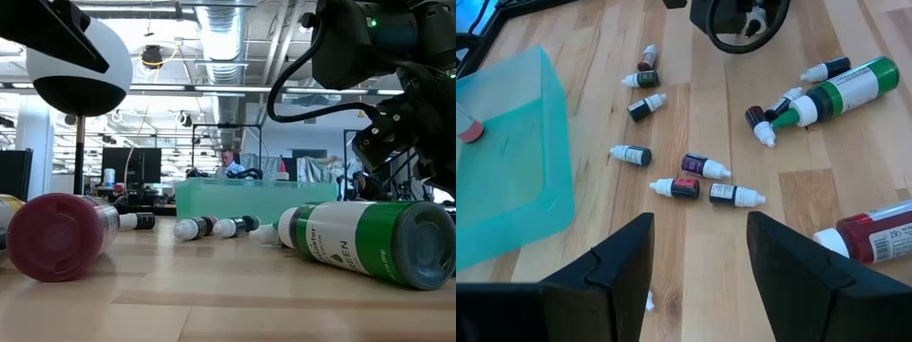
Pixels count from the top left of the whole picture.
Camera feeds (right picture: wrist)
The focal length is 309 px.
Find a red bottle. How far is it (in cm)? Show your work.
Location: (900, 226)
Edge pixels: (888, 206), (903, 256)
Size in pixels = √((903 − 888)² + (256 − 206)²) = 52 px
True size ≈ 3.5 cm
Distance = focal length × true size / size in pixels = 309 × 3.5 / 52 = 20.8 cm
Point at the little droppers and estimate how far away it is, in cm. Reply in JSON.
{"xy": [700, 166], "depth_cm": 29.5}
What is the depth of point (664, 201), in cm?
30.4
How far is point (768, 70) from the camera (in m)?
0.36
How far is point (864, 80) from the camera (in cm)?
28.1
